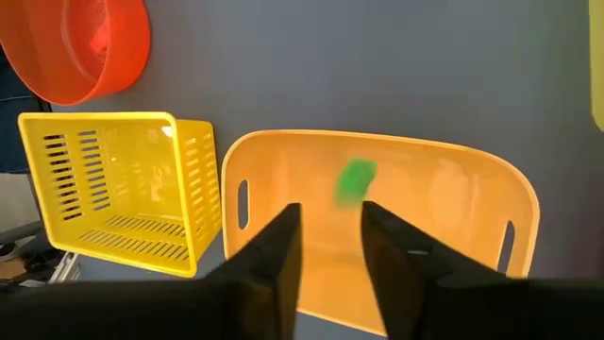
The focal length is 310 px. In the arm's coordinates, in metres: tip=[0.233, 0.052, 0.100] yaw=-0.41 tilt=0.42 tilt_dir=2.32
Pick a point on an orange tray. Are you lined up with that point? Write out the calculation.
Orange tray: at (444, 217)
Where the gripper would land: (376, 170)
Gap right in the image ≈ 0.044 m
Gap up in the image ≈ -0.028 m
Image right, in the arm's axes = (cos(yaw), sin(yaw)) = (cos(-0.41), sin(-0.41)) = (0.917, -0.399)
Image up, in the arm's axes = (-sin(yaw), cos(yaw)) = (0.399, 0.917)
Move = gap right × image right + gap up × image up = 0.044 × (0.917, -0.399) + (-0.028) × (0.399, 0.917) = (0.029, -0.043) m
New position = tip + move = (0.233, 0.052) + (0.029, -0.043) = (0.262, 0.009) m
Length of the move = √(0.029² + (-0.043)²) = 0.052 m
Lined up (within 0.02 m)? 0.052 ≥ 0.02, so no
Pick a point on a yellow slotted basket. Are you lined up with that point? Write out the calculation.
Yellow slotted basket: at (124, 184)
Where the gripper would land: (376, 170)
Gap right in the image ≈ -0.230 m
Gap up in the image ≈ -0.031 m
Image right, in the arm's axes = (cos(yaw), sin(yaw)) = (cos(-0.41), sin(-0.41)) = (0.917, -0.399)
Image up, in the arm's axes = (-sin(yaw), cos(yaw)) = (0.399, 0.917)
Move = gap right × image right + gap up × image up = -0.230 × (0.917, -0.399) + (-0.031) × (0.399, 0.917) = (-0.223, 0.063) m
New position = tip + move = (0.233, 0.052) + (-0.223, 0.063) = (0.010, 0.115) m
Length of the move = √((-0.223)² + 0.063²) = 0.232 m
Lined up (within 0.02 m)? 0.232 ≥ 0.02, so no
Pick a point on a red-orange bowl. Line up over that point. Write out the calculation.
Red-orange bowl: at (81, 42)
Where the gripper would land: (376, 170)
Gap right in the image ≈ -0.254 m
Gap up in the image ≈ 0.095 m
Image right, in the arm's axes = (cos(yaw), sin(yaw)) = (cos(-0.41), sin(-0.41)) = (0.917, -0.399)
Image up, in the arm's axes = (-sin(yaw), cos(yaw)) = (0.399, 0.917)
Move = gap right × image right + gap up × image up = -0.254 × (0.917, -0.399) + 0.095 × (0.399, 0.917) = (-0.195, 0.188) m
New position = tip + move = (0.233, 0.052) + (-0.195, 0.188) = (0.038, 0.240) m
Length of the move = √((-0.195)² + 0.188²) = 0.271 m
Lined up before the move (within 0.02 m)? 0.271 ≥ 0.02, so no
